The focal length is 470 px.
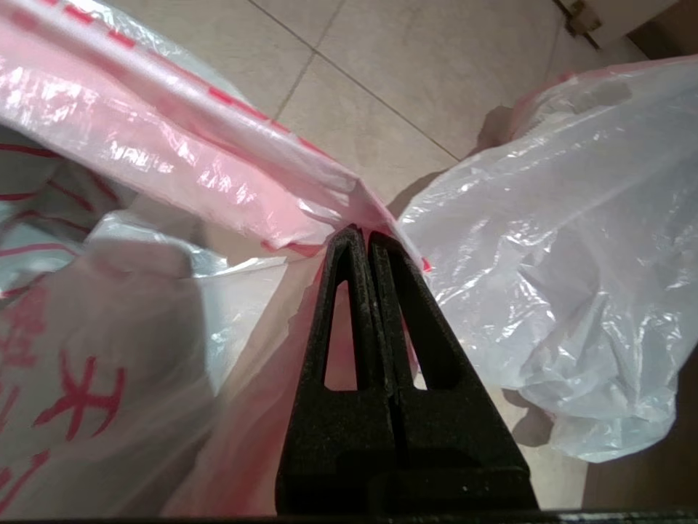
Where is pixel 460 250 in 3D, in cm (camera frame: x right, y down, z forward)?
(10.0, -1.0, 43.1)

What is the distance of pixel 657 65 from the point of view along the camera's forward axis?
0.471 metres

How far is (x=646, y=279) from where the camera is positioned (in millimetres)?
459

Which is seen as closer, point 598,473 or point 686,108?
point 686,108

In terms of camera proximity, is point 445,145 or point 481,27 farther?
point 481,27

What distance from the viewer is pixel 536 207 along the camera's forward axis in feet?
1.464

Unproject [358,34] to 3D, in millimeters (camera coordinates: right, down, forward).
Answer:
(10, -259, 536)

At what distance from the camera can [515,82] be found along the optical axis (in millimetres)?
657

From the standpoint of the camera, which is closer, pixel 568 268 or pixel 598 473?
pixel 568 268

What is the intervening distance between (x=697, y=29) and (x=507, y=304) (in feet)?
2.347

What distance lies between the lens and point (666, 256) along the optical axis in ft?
1.567

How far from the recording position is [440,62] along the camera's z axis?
0.593 metres

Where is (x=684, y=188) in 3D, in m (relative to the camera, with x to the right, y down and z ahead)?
(0.344, -0.075, 0.493)

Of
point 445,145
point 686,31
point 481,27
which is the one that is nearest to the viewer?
point 445,145

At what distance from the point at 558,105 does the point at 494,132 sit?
0.126 meters

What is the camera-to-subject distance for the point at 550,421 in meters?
0.551

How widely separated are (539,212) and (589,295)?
88mm

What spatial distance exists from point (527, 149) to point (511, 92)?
228 millimetres

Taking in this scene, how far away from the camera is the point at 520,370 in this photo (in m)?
0.467

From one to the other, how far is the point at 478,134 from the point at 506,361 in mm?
292

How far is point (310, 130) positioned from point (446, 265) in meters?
0.193

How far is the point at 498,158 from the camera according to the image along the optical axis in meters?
0.459

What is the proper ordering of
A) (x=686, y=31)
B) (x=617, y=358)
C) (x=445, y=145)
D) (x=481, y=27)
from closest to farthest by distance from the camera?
1. (x=617, y=358)
2. (x=445, y=145)
3. (x=481, y=27)
4. (x=686, y=31)
